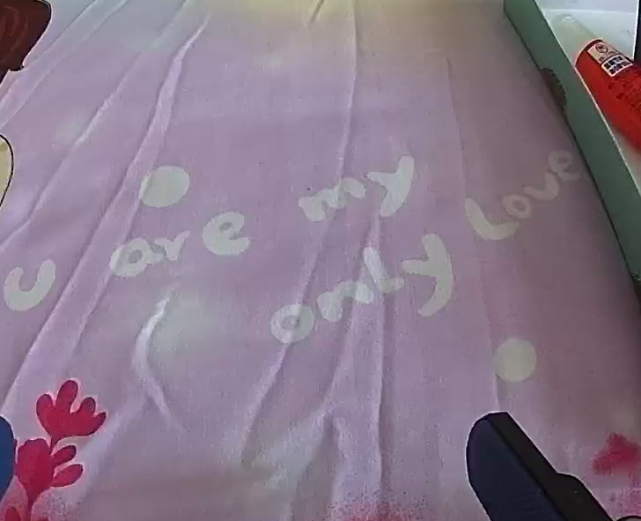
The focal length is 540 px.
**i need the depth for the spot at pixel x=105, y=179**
~19.1 centimetres

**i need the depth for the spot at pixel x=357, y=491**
~13.8 centimetres

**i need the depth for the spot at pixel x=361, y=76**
~21.3 centimetres

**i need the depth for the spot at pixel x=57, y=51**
~22.6 centimetres

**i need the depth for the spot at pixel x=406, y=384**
~15.4 centimetres

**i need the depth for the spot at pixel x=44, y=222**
~18.2 centimetres

